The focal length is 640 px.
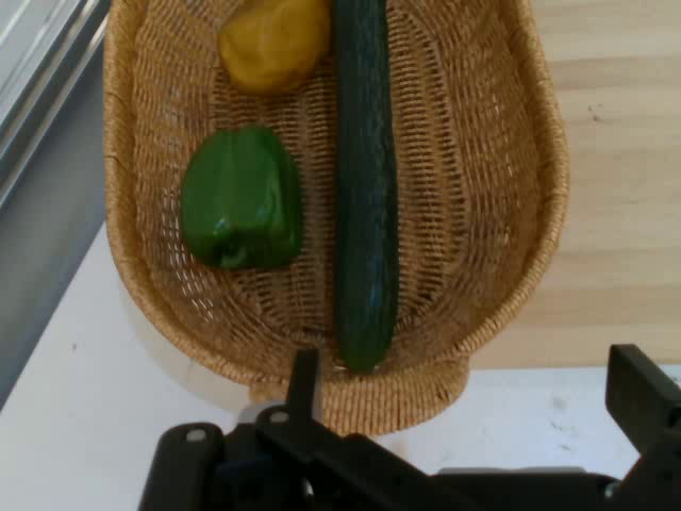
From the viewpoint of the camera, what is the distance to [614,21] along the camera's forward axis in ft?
1.530

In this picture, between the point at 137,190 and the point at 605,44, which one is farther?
the point at 605,44

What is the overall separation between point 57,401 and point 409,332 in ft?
0.768

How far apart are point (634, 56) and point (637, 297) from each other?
0.575 feet

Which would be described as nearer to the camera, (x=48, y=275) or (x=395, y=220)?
(x=395, y=220)

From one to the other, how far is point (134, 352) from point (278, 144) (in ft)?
0.555

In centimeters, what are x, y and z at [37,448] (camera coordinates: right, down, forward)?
(-19.5, 12.4, 41.7)

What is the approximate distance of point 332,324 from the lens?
0.408m

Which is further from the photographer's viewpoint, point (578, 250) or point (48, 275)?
point (48, 275)

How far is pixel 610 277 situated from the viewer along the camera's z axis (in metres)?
0.407

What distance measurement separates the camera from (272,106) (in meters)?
0.463

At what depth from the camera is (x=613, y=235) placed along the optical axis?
0.416 metres

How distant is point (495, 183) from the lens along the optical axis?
16.40 inches

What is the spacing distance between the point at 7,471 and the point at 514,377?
0.326 metres

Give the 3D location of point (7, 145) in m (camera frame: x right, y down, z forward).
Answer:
(-0.274, -0.091, 0.535)

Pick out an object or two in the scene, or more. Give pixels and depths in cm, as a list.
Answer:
- wooden board [617, 160]: 43.2 cm
- green pepper [242, 198]: 37.8 cm
- woven basket [511, 192]: 40.7 cm
- yellow pepper [273, 44]: 41.2 cm
- long dark cucumber [364, 192]: 38.5 cm
- white table [97, 405]: 42.2 cm

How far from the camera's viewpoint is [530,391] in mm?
392

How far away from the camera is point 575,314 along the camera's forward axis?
0.402 metres
